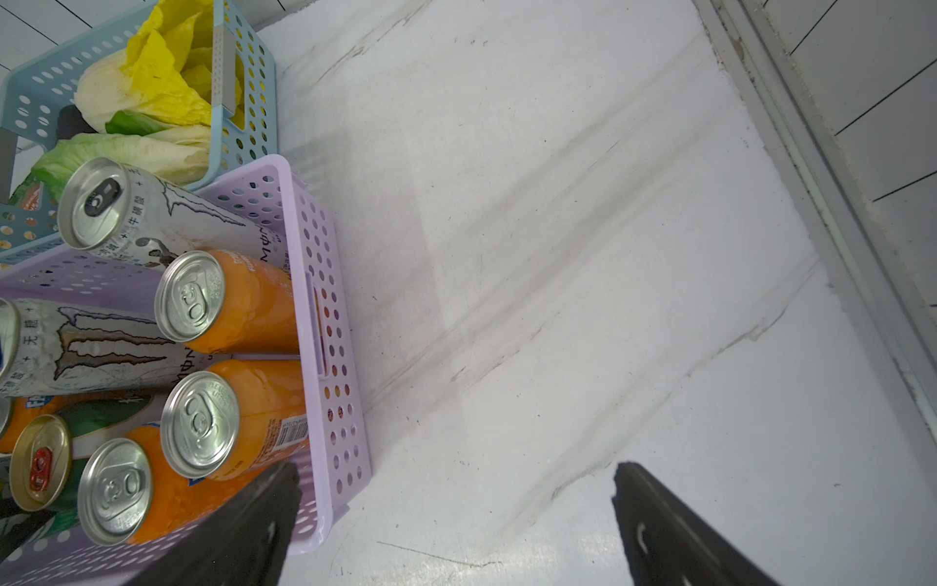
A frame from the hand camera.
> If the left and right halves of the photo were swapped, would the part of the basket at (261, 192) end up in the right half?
yes
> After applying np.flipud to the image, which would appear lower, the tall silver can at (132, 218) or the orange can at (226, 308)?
the tall silver can
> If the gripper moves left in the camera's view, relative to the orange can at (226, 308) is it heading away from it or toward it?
toward it
